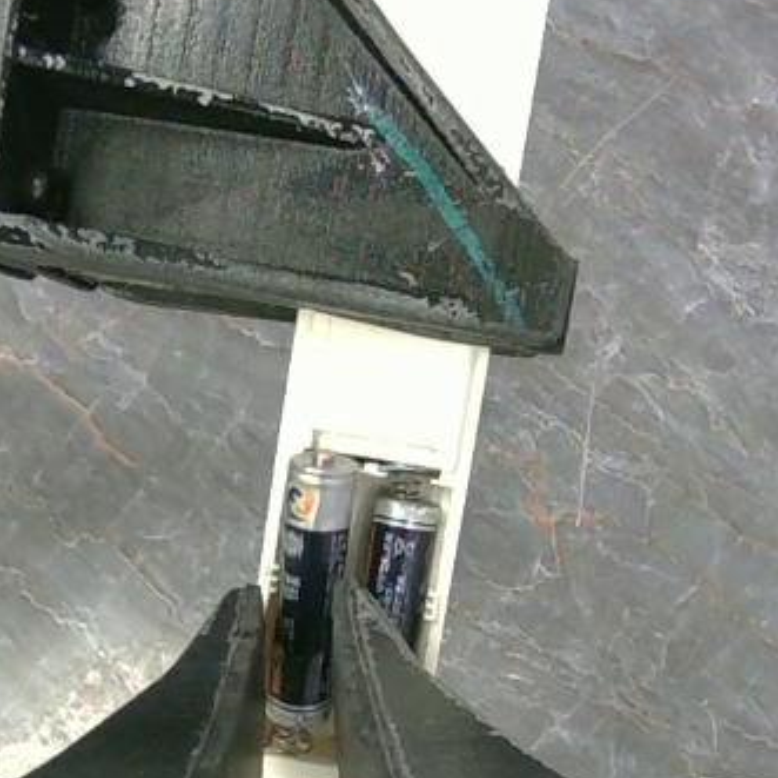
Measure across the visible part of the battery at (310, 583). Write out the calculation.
Physical size ≈ 4.2 cm
Opposite edges: (294, 727), (325, 452)
Size in the image = √((325 - 294)² + (727 - 452)²) = 277 px
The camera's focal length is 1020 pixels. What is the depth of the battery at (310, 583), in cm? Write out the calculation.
Depth = focal length · physical size / size in the image = 1020 · 4.2 / 277 = 15.5 cm
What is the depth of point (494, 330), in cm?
14.1
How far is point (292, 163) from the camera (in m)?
0.141
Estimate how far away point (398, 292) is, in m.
0.141
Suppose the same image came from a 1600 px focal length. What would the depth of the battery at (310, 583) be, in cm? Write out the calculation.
Depth = focal length · physical size / size in the image = 1600 · 4.2 / 277 = 24.3 cm
